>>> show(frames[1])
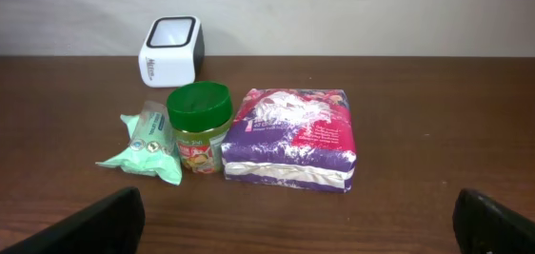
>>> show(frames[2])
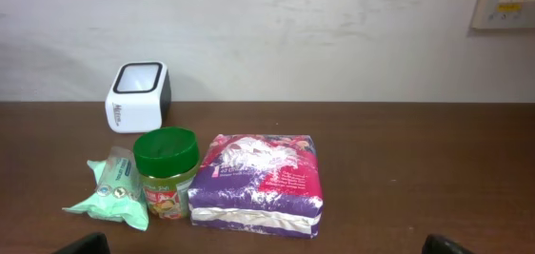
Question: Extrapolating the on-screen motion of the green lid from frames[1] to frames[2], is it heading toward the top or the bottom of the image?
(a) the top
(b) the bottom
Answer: (b) the bottom

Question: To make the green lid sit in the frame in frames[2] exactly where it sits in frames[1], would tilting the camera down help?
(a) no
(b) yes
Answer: (b) yes

